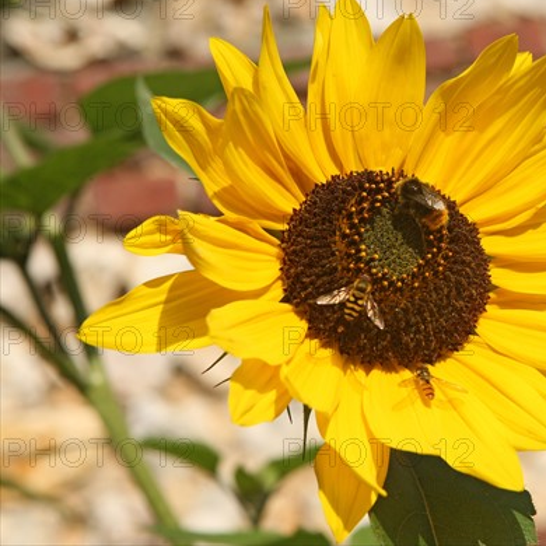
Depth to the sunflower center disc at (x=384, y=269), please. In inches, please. It's about 17.0 inches away.
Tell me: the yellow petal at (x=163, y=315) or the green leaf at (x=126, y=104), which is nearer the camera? It's the yellow petal.
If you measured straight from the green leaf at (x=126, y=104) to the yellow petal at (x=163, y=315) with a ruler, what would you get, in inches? Straight line: 5.2 inches.
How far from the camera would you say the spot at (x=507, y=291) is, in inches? About 17.5 inches.
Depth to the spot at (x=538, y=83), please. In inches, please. That's 17.0 inches.
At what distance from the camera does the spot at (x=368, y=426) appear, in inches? Roughly 15.7 inches from the viewpoint.
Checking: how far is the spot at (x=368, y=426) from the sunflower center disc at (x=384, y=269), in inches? My estimate is 2.0 inches.
